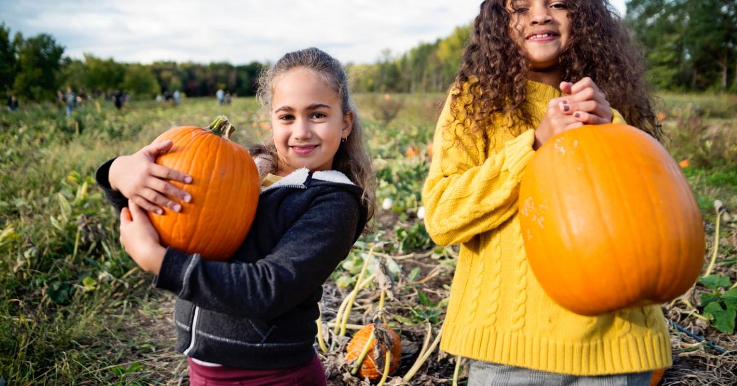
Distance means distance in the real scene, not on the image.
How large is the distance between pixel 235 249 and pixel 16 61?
23552 millimetres

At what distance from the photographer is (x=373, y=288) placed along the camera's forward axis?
3246mm

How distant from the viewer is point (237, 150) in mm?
1493

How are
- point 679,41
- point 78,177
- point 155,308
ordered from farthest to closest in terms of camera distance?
1. point 679,41
2. point 78,177
3. point 155,308

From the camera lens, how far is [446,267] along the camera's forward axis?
12.0 feet

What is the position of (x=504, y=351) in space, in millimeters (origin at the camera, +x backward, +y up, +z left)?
(-1494, -461, -396)

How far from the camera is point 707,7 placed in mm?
42344

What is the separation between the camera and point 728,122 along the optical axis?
953 centimetres

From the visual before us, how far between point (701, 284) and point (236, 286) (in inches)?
121

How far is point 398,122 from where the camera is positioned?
13.3 metres

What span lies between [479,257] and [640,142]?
0.56 metres

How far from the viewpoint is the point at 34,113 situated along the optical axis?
11695mm

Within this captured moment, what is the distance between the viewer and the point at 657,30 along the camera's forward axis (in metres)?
47.3

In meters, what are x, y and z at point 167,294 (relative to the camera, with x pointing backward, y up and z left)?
(-3.58, -0.71, 1.41)

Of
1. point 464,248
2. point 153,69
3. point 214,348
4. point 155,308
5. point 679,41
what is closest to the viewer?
point 214,348

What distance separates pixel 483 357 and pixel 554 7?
44.0 inches

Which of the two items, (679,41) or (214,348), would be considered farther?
(679,41)

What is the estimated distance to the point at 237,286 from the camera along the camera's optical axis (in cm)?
123

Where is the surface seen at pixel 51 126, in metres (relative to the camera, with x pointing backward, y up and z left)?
(-9.20, 1.19, 5.68)

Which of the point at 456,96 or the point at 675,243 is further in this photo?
the point at 456,96

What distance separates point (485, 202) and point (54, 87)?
2814cm

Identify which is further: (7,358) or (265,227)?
(7,358)

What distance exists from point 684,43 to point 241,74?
5572 centimetres
